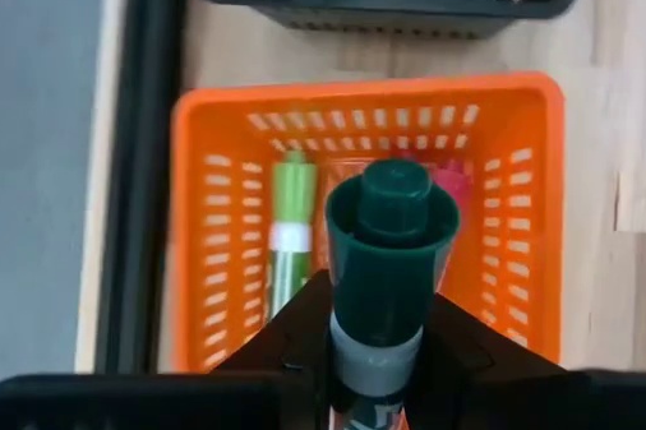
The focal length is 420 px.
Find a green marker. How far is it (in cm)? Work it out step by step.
Pixel: (292, 171)
Edges: (271, 234), (310, 235)
Apparent size = √((310 - 271)² + (235 - 234)²) = 39 px
Real size ≈ 1.6 cm
Depth = focal length × real size / apparent size = 420 × 1.6 / 39 = 17.2 cm
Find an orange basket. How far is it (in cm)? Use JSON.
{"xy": [480, 120], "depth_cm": 13.1}
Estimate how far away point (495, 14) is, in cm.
11.6
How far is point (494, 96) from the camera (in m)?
0.12
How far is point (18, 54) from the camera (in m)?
1.19
